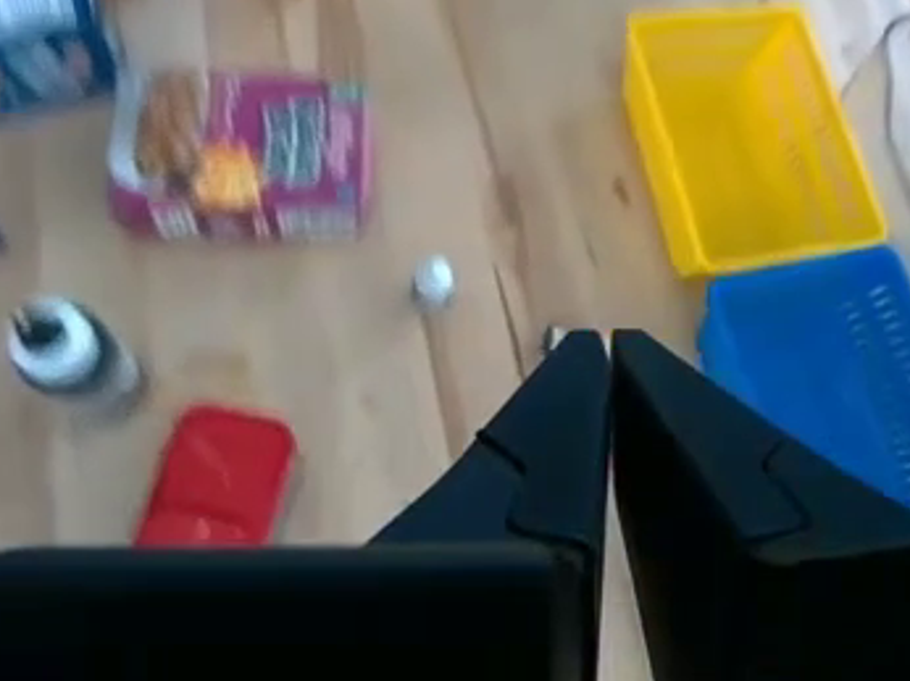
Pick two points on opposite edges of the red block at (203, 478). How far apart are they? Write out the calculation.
True size ≈ 4.8 cm
Endpoints: (159, 467), (284, 499)
Size in the image = √((284 - 159)² + (499 - 467)²) = 129 px
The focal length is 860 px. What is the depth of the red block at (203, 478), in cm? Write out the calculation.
Distance = focal length × true size / size in the image = 860 × 4.8 / 129 = 32.0 cm
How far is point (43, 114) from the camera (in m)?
0.442
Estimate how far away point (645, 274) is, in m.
0.480
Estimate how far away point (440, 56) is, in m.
0.505
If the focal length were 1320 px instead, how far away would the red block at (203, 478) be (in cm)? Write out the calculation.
Distance = focal length × true size / size in the image = 1320 × 4.8 / 129 = 49.1 cm
